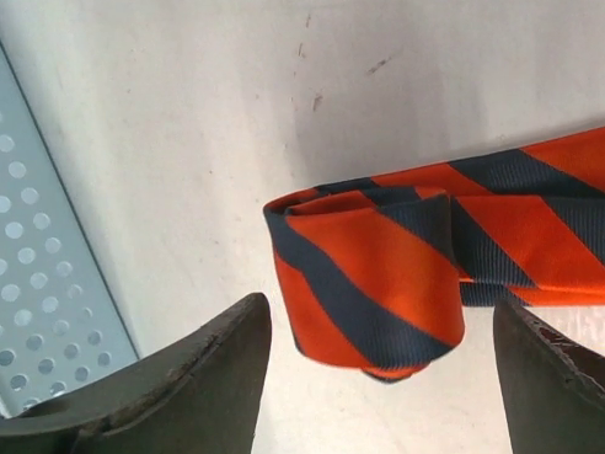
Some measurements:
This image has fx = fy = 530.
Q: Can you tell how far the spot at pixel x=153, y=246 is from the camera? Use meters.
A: 0.313 meters
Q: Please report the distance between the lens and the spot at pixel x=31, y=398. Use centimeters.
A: 30.2 centimeters
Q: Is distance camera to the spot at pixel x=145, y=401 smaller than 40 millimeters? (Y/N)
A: N
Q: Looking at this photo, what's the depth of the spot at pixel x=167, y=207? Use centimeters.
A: 29.4 centimeters
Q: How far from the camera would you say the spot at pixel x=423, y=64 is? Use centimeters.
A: 18.8 centimeters
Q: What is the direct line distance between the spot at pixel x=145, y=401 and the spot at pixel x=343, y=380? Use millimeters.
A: 195 millimeters
